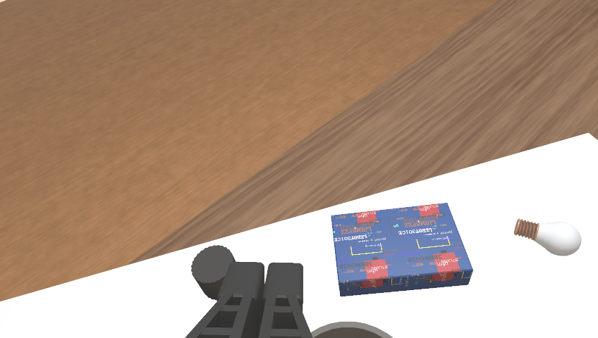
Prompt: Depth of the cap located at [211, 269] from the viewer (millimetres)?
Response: Depth: 298 millimetres.

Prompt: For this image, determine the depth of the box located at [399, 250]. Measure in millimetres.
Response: 293 millimetres, roughly.

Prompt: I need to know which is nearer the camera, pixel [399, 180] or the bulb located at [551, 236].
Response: The bulb located at [551, 236], I think.

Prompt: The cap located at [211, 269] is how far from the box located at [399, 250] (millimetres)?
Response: Around 143 millimetres, point to point.

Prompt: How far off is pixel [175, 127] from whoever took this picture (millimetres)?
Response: Looks like 1819 millimetres.

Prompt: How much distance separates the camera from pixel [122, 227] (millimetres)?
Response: Depth: 1429 millimetres.

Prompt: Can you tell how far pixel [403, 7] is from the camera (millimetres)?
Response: Depth: 2347 millimetres.

